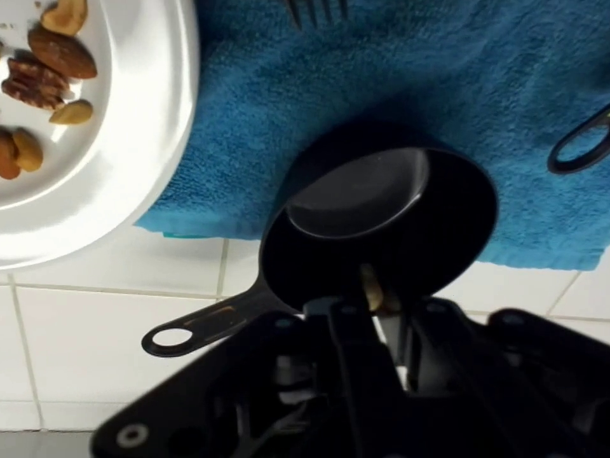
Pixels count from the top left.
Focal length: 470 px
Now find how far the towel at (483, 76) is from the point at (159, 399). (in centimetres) 17.9 centimetres
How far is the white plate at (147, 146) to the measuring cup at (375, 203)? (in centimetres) 10.8 centimetres
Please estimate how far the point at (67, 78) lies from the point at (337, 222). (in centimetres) 13.1 centimetres
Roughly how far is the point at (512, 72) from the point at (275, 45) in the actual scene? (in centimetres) 10.0 centimetres
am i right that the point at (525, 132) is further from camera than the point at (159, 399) yes
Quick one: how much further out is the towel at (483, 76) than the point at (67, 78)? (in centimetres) 2.9 centimetres
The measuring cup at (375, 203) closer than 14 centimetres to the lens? no
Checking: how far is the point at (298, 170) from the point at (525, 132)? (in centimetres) 10.7 centimetres
